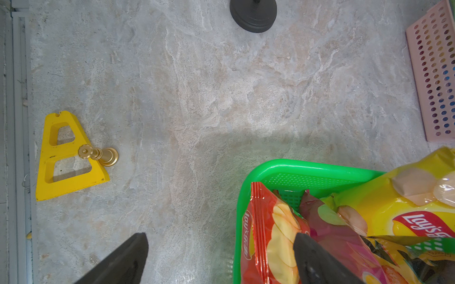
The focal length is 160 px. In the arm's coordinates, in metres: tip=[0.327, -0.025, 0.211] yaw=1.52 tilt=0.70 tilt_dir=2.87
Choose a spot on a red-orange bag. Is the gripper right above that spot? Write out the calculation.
Red-orange bag: at (270, 233)
Spot straight below the gripper: (200, 202)
Gap right in the image ≈ 0.049 m
Gap up in the image ≈ -0.008 m
Image right, in the arm's axes = (cos(yaw), sin(yaw)) = (cos(1.52), sin(1.52)) = (0.051, 0.999)
Image up, in the arm's axes = (-sin(yaw), cos(yaw)) = (-0.999, 0.051)
Move = gap right × image right + gap up × image up = 0.049 × (0.051, 0.999) + (-0.008) × (-0.999, 0.051) = (0.010, 0.049) m
New position = tip + move = (0.327, -0.025) + (0.010, 0.049) = (0.337, 0.024) m
Length of the move = √(0.010² + 0.049²) = 0.050 m
Lined up (within 0.02 m)? 0.050 ≥ 0.02, so no
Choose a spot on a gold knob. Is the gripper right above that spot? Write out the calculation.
Gold knob: at (100, 154)
Spot straight below the gripper: (200, 202)
Gap right in the image ≈ -0.152 m
Gap up in the image ≈ 0.070 m
Image right, in the arm's axes = (cos(yaw), sin(yaw)) = (cos(1.52), sin(1.52)) = (0.051, 0.999)
Image up, in the arm's axes = (-sin(yaw), cos(yaw)) = (-0.999, 0.051)
Move = gap right × image right + gap up × image up = -0.152 × (0.051, 0.999) + 0.070 × (-0.999, 0.051) = (-0.078, -0.148) m
New position = tip + move = (0.327, -0.025) + (-0.078, -0.148) = (0.249, -0.173) m
Length of the move = √((-0.078)² + (-0.148)²) = 0.167 m
Lined up (within 0.02 m)? 0.167 ≥ 0.02, so no
